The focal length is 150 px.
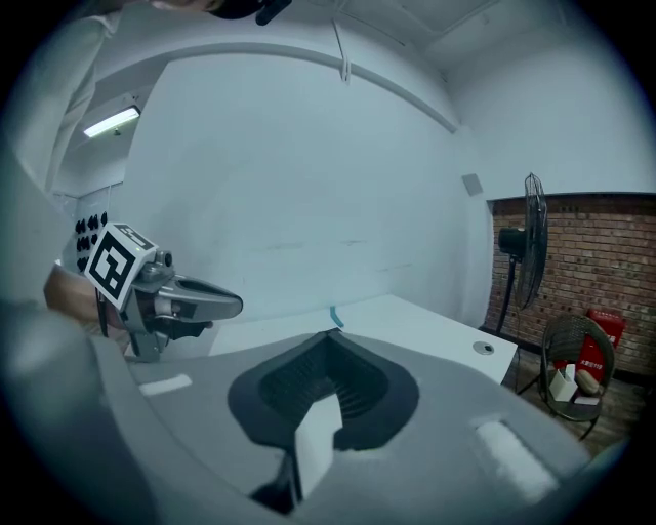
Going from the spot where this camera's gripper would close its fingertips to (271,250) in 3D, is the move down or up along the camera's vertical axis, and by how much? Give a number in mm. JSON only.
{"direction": "up", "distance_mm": 88}

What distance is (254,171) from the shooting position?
493mm

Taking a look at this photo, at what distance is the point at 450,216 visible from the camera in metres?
0.94

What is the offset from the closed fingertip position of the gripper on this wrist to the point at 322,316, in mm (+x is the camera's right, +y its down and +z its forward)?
(-13, 162, 469)

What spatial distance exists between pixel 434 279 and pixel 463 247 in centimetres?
51.8

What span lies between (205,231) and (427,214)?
1.13m

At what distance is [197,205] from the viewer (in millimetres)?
433

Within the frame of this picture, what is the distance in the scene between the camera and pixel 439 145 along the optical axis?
34.12 inches

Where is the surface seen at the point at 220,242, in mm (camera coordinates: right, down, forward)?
(-373, -63, 478)

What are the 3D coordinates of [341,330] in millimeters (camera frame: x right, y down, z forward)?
(46, 227, 472)

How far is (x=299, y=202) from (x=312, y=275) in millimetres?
287

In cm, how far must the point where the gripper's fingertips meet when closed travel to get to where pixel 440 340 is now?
44.9

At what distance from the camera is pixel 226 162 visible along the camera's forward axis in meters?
0.45

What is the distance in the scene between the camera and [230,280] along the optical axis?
0.50m

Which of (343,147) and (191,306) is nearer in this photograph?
(191,306)

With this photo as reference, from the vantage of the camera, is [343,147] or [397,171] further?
[397,171]

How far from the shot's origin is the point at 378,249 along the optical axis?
2.346ft

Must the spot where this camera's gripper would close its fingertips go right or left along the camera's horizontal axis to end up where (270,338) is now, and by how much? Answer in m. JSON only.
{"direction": "left", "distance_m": 0.172}

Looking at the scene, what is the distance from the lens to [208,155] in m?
0.42

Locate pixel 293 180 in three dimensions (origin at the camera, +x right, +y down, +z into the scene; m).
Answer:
(-0.129, -0.304, 0.547)

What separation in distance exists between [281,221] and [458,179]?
1448mm

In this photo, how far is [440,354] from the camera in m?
0.31

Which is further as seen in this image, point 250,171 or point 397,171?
point 397,171

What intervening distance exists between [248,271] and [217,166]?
404 mm

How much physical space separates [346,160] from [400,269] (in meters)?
0.60

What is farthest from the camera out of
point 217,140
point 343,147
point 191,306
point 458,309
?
point 458,309

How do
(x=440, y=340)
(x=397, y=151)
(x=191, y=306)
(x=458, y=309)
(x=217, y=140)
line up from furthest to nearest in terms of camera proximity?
(x=458, y=309) → (x=397, y=151) → (x=217, y=140) → (x=440, y=340) → (x=191, y=306)
